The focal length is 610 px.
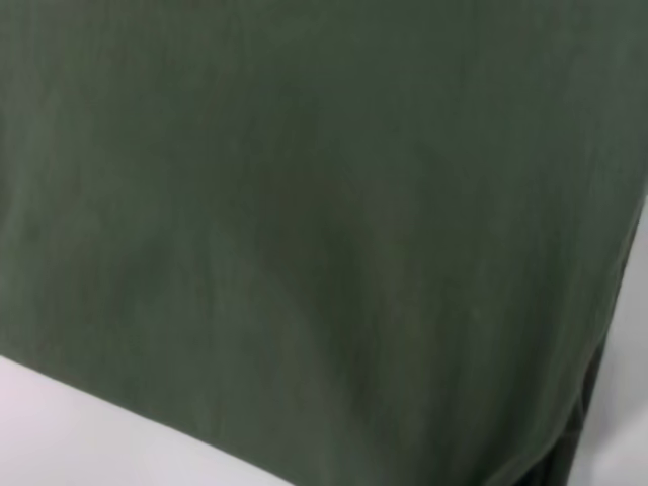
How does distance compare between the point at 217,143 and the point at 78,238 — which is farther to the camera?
the point at 78,238

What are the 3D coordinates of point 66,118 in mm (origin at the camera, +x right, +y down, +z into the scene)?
(-107, -51, 251)

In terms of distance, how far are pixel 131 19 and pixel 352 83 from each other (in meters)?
0.092

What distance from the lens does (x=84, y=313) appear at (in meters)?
0.259

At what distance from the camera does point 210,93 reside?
0.221m

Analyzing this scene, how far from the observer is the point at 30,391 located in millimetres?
271

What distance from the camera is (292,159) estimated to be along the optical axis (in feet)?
0.704

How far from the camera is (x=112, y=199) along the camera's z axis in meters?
0.247

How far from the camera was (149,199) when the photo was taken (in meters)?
0.239

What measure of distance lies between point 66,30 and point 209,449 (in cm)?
17.3

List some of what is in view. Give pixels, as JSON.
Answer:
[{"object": "shirt", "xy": [304, 203]}]

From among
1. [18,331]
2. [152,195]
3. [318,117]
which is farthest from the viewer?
[18,331]

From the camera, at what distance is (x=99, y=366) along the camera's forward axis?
0.257 meters

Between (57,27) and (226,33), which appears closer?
(226,33)

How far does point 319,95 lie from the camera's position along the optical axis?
0.206 metres

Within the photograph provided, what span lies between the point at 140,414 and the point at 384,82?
6.33 inches

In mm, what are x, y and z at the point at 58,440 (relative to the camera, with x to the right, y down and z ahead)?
(-117, 84, 267)
